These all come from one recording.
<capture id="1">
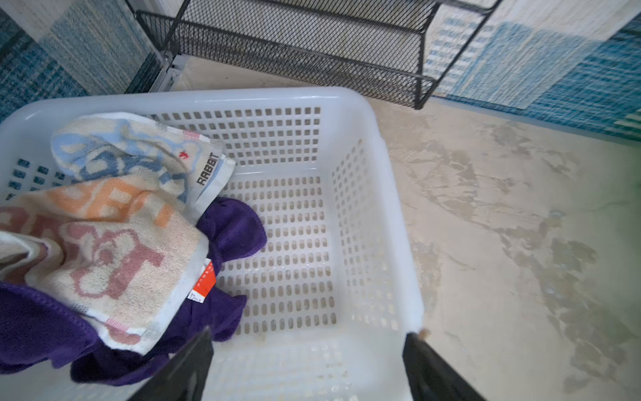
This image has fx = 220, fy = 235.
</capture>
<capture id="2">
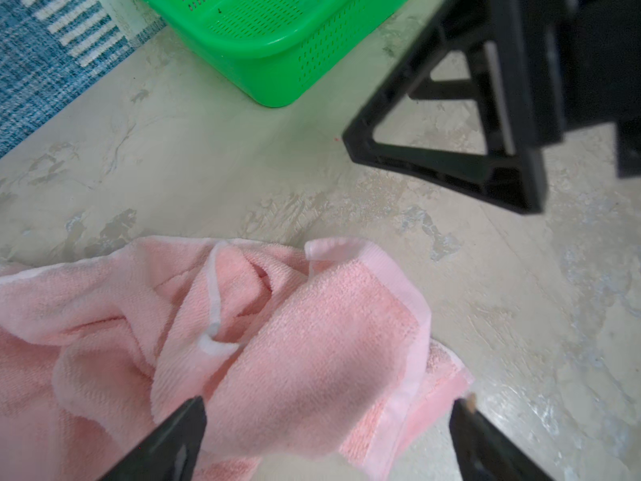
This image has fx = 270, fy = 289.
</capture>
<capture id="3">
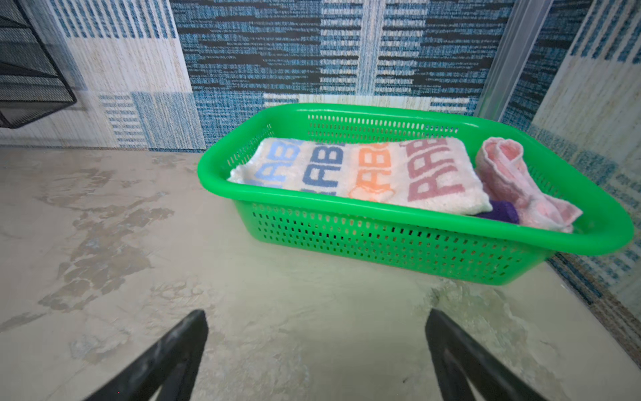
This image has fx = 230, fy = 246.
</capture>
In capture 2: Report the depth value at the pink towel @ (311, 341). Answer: 149 millimetres
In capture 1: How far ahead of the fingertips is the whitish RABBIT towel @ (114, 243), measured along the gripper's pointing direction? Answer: 89 millimetres
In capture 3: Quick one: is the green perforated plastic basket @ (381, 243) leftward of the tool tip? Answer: no
